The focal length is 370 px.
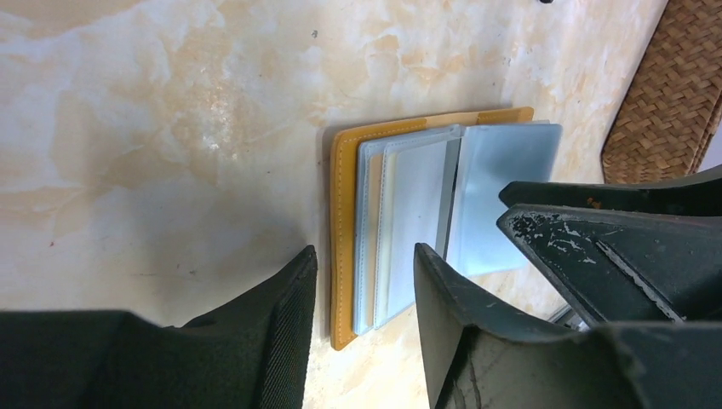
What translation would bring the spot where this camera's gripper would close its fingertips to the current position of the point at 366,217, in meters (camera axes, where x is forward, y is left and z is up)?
(0.006, 0.000, 0.014)

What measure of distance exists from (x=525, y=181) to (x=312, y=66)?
12.7 cm

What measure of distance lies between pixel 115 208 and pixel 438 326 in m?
0.091

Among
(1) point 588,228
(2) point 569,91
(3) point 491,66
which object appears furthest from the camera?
(2) point 569,91

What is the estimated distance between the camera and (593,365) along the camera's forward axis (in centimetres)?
3.5

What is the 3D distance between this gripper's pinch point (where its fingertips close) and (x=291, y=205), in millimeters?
36

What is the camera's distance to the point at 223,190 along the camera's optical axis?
11.8 cm

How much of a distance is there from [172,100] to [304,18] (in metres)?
0.050

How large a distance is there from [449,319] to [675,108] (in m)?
0.461

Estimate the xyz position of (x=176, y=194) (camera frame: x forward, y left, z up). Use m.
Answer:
(0.108, 0.056, 0.003)

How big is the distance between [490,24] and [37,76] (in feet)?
0.630

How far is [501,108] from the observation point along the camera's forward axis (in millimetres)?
229

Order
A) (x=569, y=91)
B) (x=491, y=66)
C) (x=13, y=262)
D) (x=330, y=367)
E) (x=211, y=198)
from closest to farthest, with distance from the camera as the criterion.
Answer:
(x=13, y=262) < (x=211, y=198) < (x=330, y=367) < (x=491, y=66) < (x=569, y=91)

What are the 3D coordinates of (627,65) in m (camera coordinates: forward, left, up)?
(0.399, -0.286, 0.153)

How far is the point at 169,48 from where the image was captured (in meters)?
0.096

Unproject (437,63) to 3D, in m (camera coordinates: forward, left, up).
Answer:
(0.174, -0.033, 0.067)

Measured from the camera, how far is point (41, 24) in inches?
3.08

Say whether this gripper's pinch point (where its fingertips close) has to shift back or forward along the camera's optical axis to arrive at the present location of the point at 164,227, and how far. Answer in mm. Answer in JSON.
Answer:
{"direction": "back", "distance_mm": 41}

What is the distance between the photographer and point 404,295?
0.633 feet

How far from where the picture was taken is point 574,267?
14.3 centimetres

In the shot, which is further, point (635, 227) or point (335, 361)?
point (335, 361)

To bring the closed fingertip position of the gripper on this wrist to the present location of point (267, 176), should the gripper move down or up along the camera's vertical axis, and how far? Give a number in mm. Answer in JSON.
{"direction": "up", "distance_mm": 29}

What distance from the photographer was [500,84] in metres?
0.220

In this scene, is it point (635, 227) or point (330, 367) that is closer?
point (635, 227)

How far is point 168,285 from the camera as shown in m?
0.114

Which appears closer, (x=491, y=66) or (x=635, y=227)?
(x=635, y=227)

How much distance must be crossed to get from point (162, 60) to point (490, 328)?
0.102 metres
